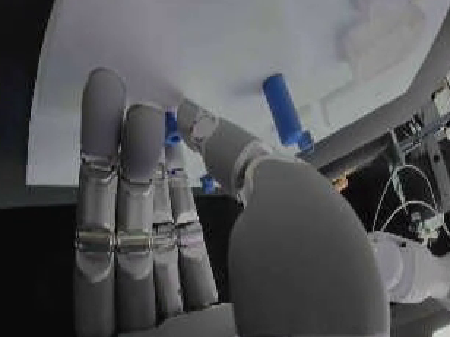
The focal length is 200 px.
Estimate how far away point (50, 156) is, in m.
0.12
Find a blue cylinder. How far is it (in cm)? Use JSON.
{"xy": [285, 117], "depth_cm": 11.3}
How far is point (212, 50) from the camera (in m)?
0.10
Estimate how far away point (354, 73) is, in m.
0.15
